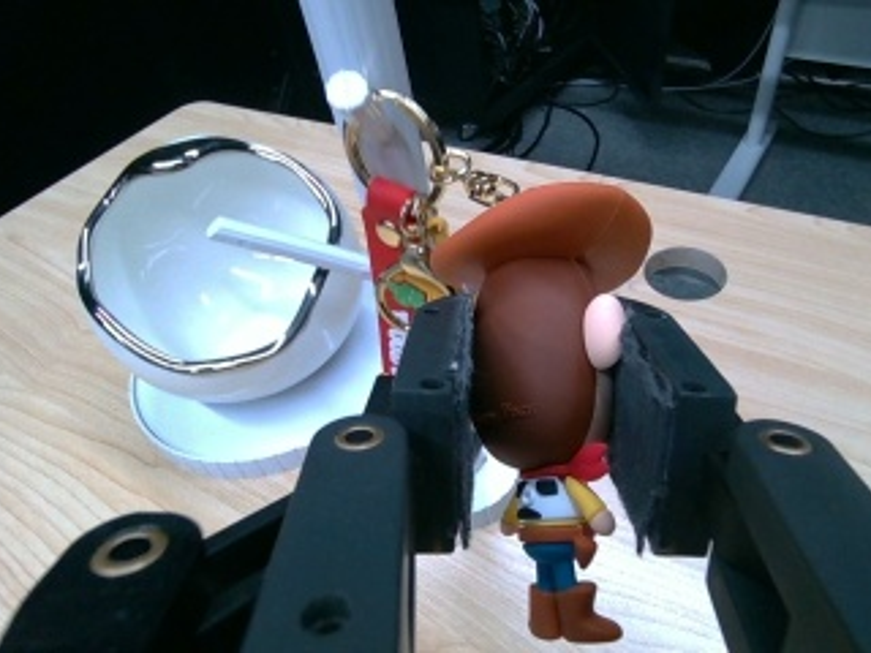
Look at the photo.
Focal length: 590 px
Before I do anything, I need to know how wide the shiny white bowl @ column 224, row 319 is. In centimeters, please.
About 13.2 centimeters.
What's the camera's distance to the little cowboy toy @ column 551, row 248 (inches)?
Around 4.1 inches.
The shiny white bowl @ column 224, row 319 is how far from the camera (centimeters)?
About 33.9 centimeters from the camera.
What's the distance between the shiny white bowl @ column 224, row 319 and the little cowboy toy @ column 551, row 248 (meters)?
I'd say 0.286 meters.
